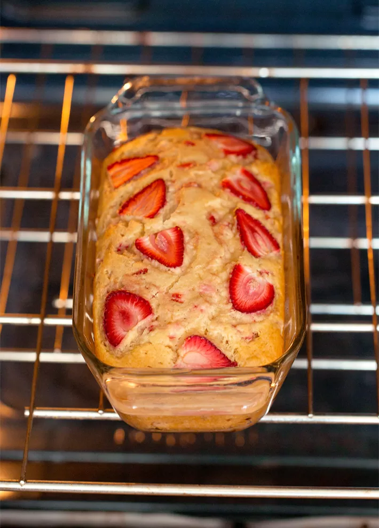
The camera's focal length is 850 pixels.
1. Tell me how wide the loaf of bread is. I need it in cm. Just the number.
10.9
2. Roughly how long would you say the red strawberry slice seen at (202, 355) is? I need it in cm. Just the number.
3.3
